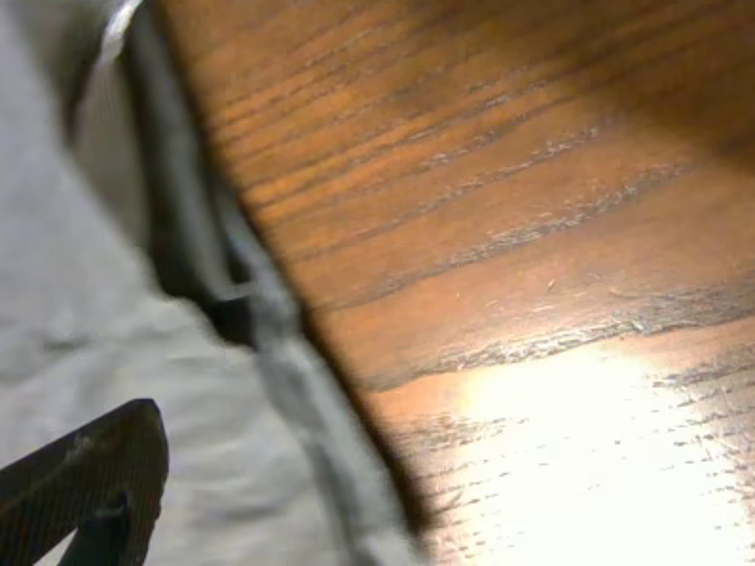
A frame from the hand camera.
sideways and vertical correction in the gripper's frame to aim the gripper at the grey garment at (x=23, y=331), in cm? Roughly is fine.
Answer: 16 cm to the left, then 5 cm down.
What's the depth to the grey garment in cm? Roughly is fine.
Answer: 22 cm.
